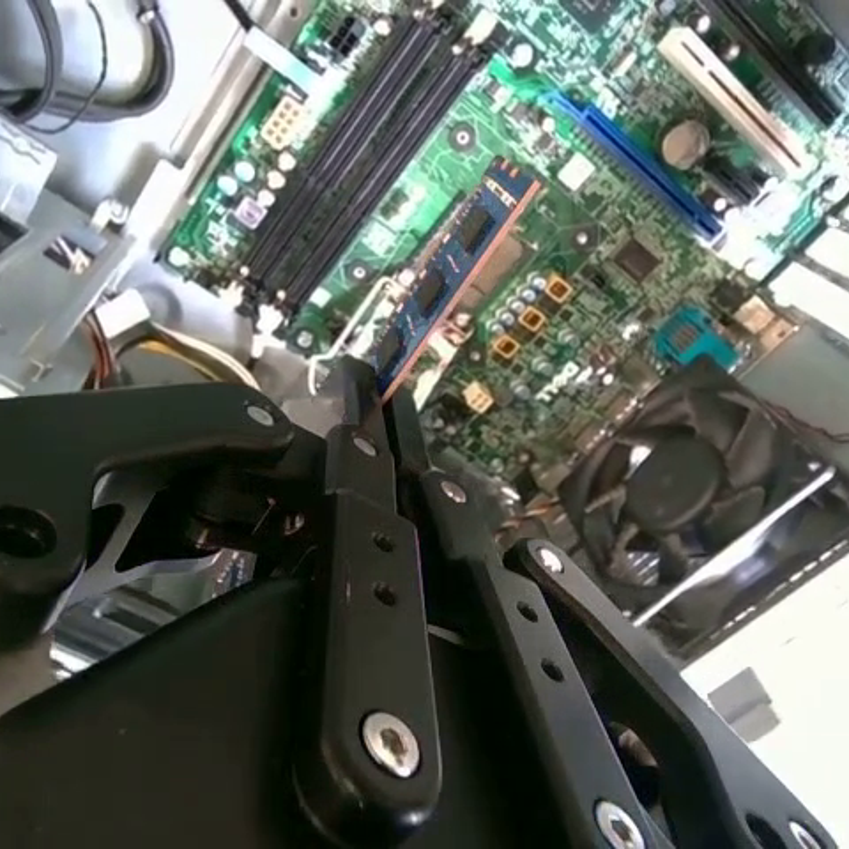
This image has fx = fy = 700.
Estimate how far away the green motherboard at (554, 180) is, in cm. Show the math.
Physical size ~ 16.6 cm
Endpoints: (446, 112), (746, 301)
Size in pixels = sqrt((746 - 446)**2 + (301 - 112)**2) = 355 px
Depth = focal length * physical size / size in pixels = 700 * 16.6 / 355 = 32.7 cm
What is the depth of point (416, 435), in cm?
13.8
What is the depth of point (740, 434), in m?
0.268
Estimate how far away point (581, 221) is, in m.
0.325
